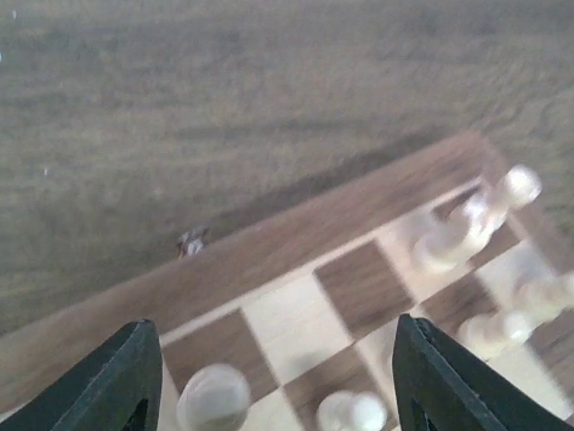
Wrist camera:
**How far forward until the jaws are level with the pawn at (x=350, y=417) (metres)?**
0.022 metres along the approach axis.

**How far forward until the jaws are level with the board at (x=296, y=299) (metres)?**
0.067 metres along the approach axis.

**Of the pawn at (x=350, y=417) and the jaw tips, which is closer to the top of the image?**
The jaw tips are nearer the top of the image than the pawn at (x=350, y=417).

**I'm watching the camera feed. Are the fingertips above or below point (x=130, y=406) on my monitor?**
The fingertips appear above point (x=130, y=406) in the picture.

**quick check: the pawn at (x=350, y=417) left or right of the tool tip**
Pretty sure it's right.

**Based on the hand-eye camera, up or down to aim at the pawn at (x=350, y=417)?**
Go down.

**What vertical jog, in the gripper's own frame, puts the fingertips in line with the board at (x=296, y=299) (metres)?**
The gripper should go 0.042 metres down.

